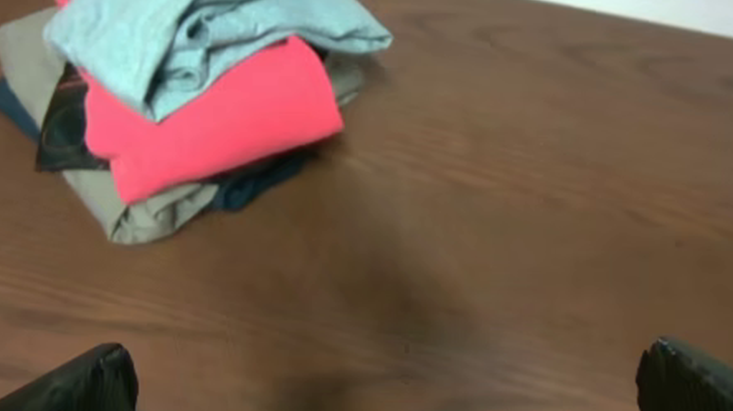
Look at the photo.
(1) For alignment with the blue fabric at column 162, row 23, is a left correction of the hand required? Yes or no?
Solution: Yes
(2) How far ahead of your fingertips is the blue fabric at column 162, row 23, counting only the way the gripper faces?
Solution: Roughly 292 millimeters
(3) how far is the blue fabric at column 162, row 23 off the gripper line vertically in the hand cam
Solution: Up by 8 millimeters
